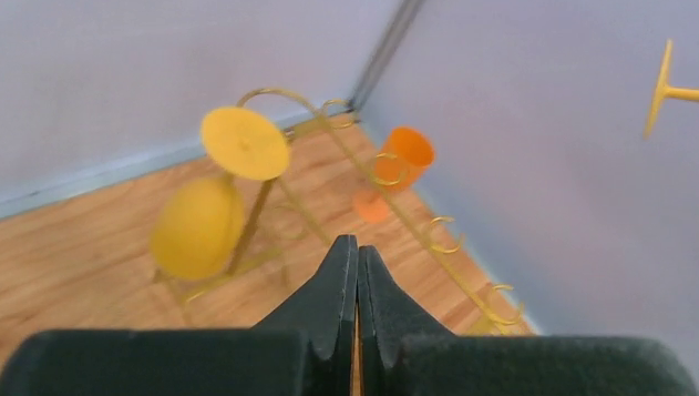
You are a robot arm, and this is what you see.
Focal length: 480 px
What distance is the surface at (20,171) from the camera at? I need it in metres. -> Looks like 0.605 metres.
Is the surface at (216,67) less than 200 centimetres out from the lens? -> yes
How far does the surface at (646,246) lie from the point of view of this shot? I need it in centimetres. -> I'd say 73.4 centimetres.
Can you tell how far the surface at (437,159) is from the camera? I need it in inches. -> Estimated at 38.1 inches.
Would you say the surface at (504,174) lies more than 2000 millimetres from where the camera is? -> no
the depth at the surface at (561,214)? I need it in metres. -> 0.818 metres.
